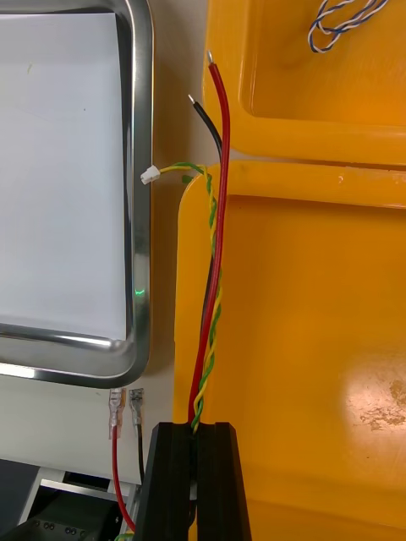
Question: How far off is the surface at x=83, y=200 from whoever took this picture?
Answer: It's roughly 22.7cm from the lens.

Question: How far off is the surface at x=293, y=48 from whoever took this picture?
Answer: It's roughly 18.1cm from the lens.

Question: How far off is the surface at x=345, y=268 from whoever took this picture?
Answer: It's roughly 21.6cm from the lens.

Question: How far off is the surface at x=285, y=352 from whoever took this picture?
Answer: It's roughly 24.2cm from the lens.

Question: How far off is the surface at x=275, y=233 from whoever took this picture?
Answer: It's roughly 21.6cm from the lens.

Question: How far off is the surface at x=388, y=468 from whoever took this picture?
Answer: It's roughly 26.1cm from the lens.

